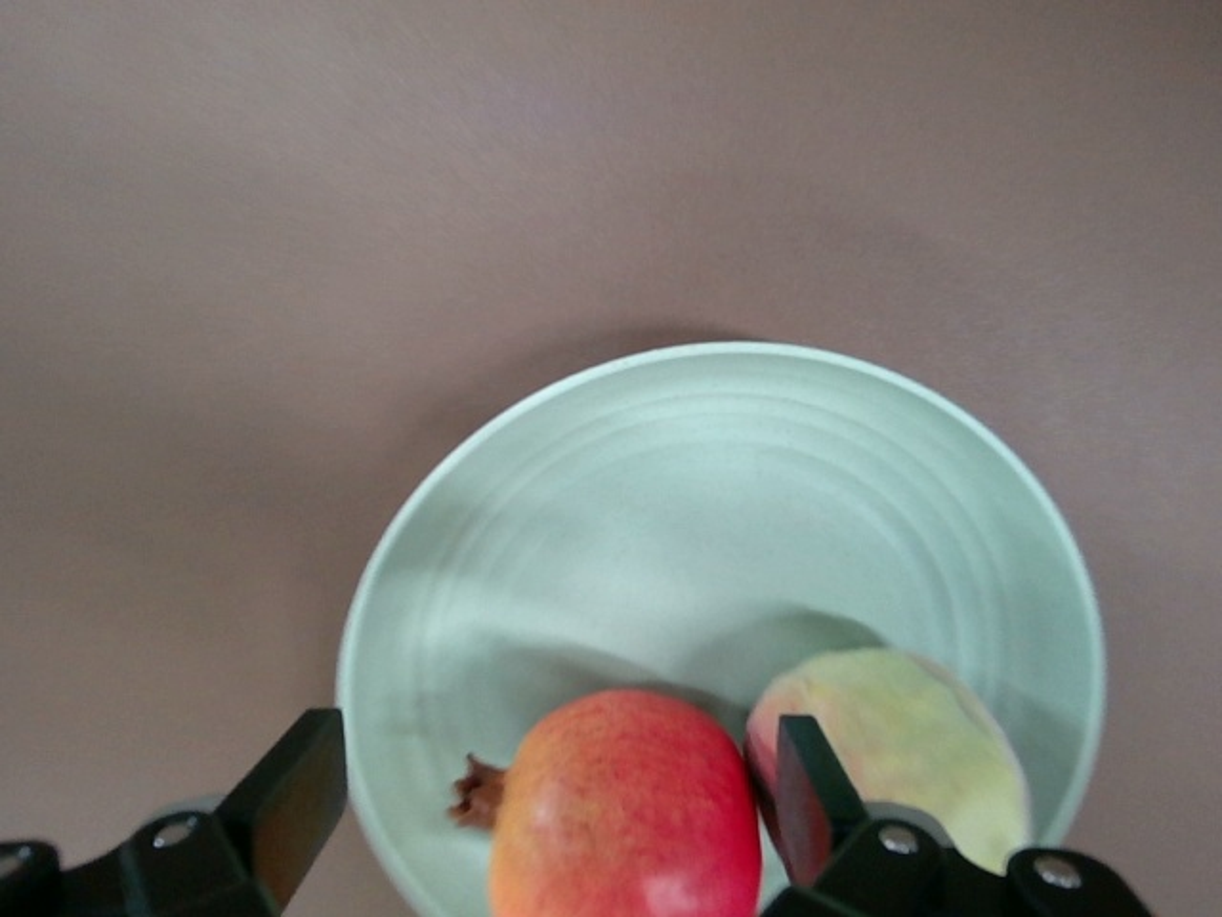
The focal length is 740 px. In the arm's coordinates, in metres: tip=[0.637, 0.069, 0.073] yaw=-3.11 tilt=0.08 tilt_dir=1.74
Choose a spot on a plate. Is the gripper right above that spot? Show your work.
Plate: at (694, 516)
Going straight down, the gripper lands at: (576, 609)
Offset right in the image ≈ 0.037 m
Offset up in the image ≈ 0.029 m
Image right, in the arm's axes = (cos(yaw), sin(yaw)) = (cos(-3.11), sin(-3.11)) = (-1.000, -0.032)
Image up, in the arm's axes = (-sin(yaw), cos(yaw)) = (0.032, -1.000)
Move = offset right × image right + offset up × image up = 0.037 × (-1.000, -0.032) + 0.029 × (0.032, -1.000) = (-0.036, -0.030) m
New position = tip + move = (0.637, 0.069) + (-0.036, -0.030) = (0.601, 0.039) m
Distance to move = √((-0.036)² + (-0.030)²) = 0.047 m
Lined up (within 0.02 m)? 0.047 ≥ 0.02, so no
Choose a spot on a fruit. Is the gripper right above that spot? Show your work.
Fruit: at (621, 810)
Going straight down, the gripper lands at: (576, 609)
Offset right in the image ≈ 0.012 m
Offset up in the image ≈ -0.024 m
Image right, in the arm's axes = (cos(yaw), sin(yaw)) = (cos(-3.11), sin(-3.11)) = (-1.000, -0.032)
Image up, in the arm's axes = (-sin(yaw), cos(yaw)) = (0.032, -1.000)
Move = offset right × image right + offset up × image up = 0.012 × (-1.000, -0.032) + (-0.024) × (0.032, -1.000) = (-0.013, 0.024) m
New position = tip + move = (0.637, 0.069) + (-0.013, 0.024) = (0.624, 0.093) m
Distance to move = √((-0.013)² + 0.024²) = 0.027 m
Lined up (within 0.02 m)? 0.027 ≥ 0.02, so no
